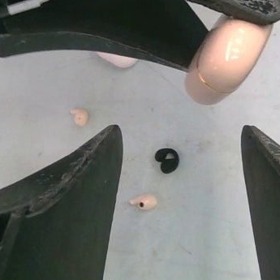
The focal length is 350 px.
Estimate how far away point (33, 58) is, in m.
0.487
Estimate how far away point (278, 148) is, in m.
0.116
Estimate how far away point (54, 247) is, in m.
0.085
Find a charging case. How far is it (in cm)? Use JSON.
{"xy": [226, 56], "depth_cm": 13.9}
